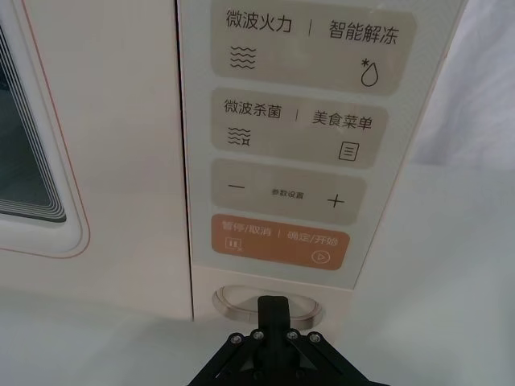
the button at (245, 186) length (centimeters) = 6.2
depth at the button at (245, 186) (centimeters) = 13.1
